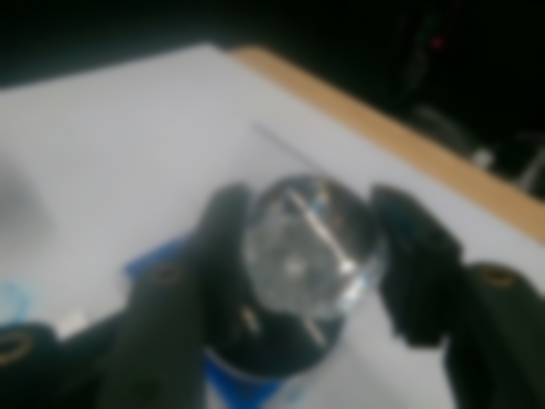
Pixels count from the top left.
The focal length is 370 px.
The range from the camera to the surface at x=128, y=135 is 398 millimeters.
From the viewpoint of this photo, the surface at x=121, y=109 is 430 millimeters away.
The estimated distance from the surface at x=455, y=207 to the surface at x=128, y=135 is 347 millimeters.
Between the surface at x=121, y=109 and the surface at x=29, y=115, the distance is 95 millimeters.
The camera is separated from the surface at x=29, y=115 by 407 millimeters.
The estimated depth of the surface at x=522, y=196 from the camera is 417 millimeters.
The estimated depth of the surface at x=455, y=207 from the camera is 365 millimeters.
